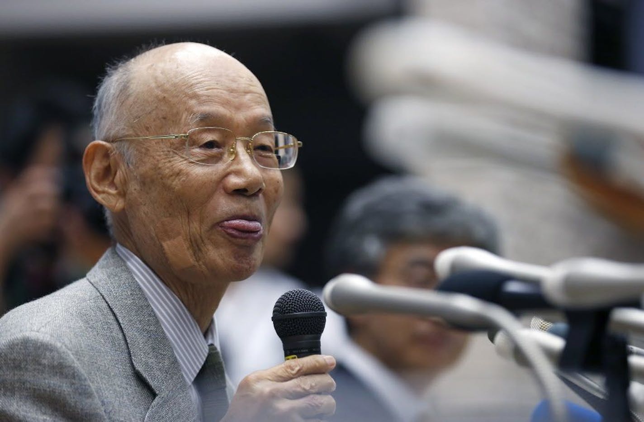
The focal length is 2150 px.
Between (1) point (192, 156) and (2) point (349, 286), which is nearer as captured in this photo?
(2) point (349, 286)

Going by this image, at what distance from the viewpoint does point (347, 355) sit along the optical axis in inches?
369

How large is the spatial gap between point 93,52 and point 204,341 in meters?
14.7

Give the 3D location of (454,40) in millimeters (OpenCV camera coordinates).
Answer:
(862, -1108, 14000)

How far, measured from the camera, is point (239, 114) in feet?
19.4

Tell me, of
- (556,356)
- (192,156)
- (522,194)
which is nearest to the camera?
(556,356)

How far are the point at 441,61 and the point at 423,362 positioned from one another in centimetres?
401

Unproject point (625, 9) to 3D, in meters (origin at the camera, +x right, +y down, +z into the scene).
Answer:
(2.18, -1.45, 15.48)

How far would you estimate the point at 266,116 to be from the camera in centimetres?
604

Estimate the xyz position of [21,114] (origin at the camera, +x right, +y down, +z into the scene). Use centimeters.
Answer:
(-145, -47, 1038)

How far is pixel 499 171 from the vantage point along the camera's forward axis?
1563cm

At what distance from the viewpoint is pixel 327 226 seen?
68.2 feet

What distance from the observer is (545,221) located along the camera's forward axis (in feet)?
51.8

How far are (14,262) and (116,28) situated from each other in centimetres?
1031

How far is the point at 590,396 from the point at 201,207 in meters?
1.47

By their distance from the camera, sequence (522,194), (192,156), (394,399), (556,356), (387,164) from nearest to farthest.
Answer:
(556,356), (192,156), (394,399), (522,194), (387,164)

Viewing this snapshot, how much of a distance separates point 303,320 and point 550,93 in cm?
846

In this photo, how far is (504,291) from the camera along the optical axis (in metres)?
4.45

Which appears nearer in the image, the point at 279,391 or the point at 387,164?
the point at 279,391

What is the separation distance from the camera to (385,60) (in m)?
14.0

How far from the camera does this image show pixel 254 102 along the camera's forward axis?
6027 mm

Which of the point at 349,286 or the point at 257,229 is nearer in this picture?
the point at 349,286

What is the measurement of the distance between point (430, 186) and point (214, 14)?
8770 mm
